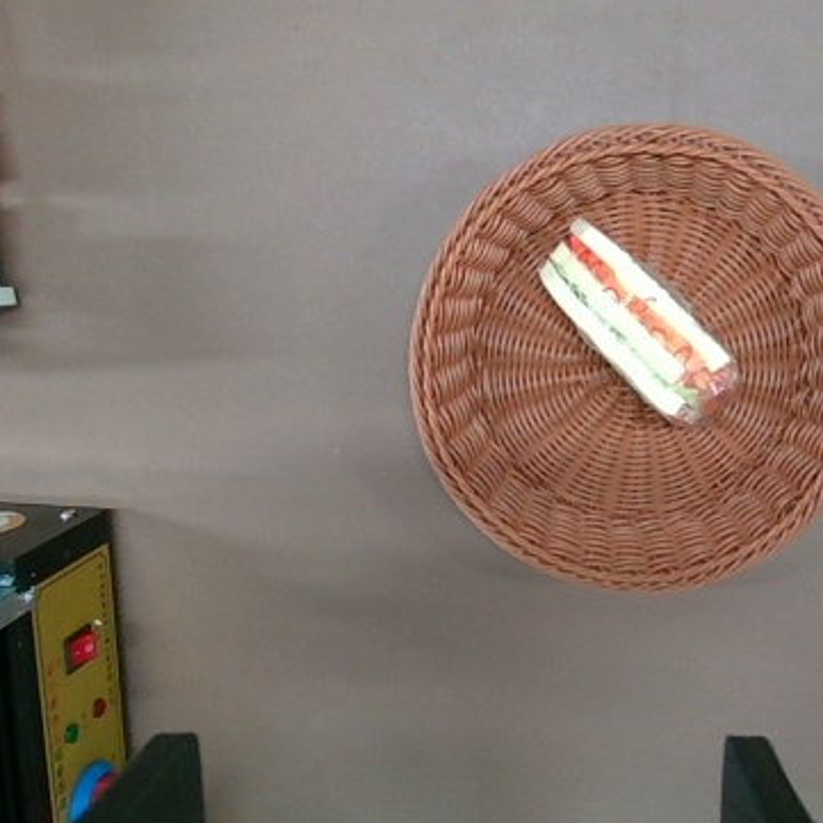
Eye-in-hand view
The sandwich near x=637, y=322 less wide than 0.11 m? yes
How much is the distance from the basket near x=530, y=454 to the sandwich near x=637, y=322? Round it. The segment joining the basket near x=530, y=454 and the sandwich near x=637, y=322 has a length of 0.14 m.
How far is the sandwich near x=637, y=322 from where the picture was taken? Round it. From the viewpoint of this photo, the sandwich near x=637, y=322 is 0.51 m away.
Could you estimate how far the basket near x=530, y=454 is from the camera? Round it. In camera coordinates, the basket near x=530, y=454 has a depth of 0.61 m.
